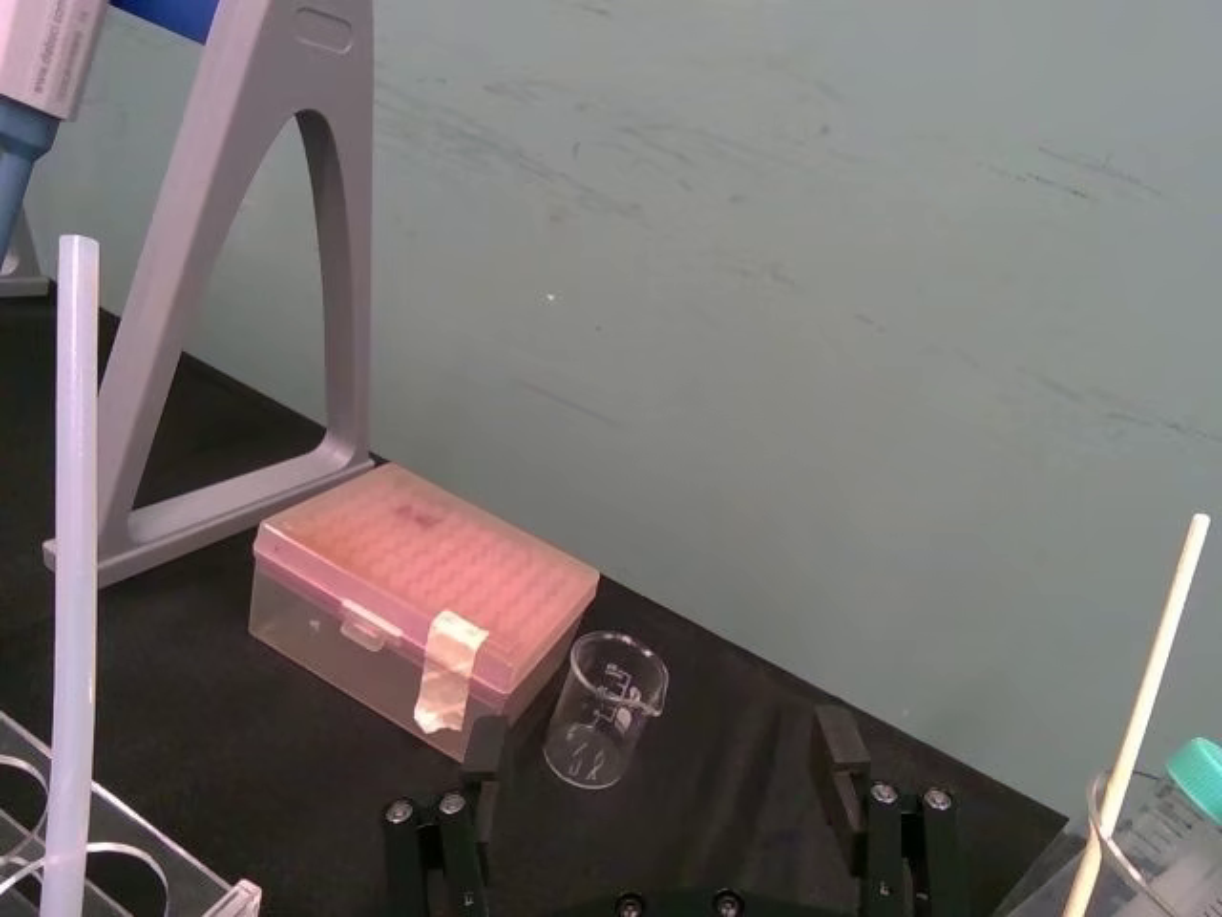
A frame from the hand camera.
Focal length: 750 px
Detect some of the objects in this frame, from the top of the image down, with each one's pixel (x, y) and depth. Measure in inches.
- gray pipette stand: [264, 63]; 10.2 in
- gray pipette stand: [21, 276]; 19.2 in
- pink pipette tip box: [352, 579]; 11.0 in
- glass beaker: [615, 684]; 12.0 in
- glass beaker: [1163, 854]; 8.9 in

